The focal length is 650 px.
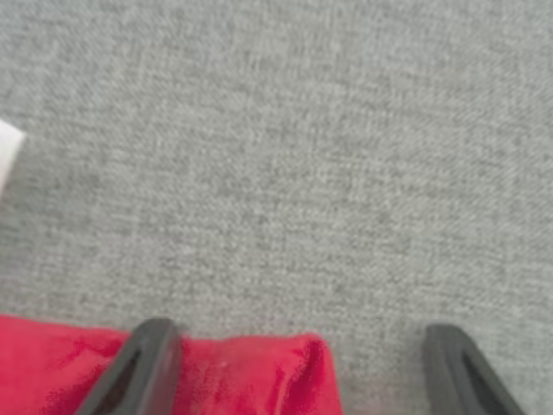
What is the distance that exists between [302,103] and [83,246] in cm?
4.5

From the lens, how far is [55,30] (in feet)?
0.38

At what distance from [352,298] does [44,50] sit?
0.220 feet

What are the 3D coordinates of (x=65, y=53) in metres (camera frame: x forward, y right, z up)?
(0.114, -0.036, 0.026)

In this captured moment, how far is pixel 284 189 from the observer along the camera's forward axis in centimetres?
10.8

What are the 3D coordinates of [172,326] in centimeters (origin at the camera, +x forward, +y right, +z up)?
(9.5, -1.5, -1.8)

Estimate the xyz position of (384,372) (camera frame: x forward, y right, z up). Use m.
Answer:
(0.098, 0.017, -0.025)

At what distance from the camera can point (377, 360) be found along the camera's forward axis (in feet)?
0.32

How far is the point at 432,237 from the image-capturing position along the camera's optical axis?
10.8 centimetres

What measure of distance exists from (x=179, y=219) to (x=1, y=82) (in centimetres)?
3.8

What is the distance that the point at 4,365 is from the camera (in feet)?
0.30

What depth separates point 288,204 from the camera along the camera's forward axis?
0.11 metres

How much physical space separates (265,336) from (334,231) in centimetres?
2.1

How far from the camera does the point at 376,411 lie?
96 mm

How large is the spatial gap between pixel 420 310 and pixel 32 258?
0.201 ft

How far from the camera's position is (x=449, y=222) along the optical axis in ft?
0.36

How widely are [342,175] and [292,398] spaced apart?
39mm

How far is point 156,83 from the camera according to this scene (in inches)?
4.46

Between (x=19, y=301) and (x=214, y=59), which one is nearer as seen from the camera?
(x=19, y=301)
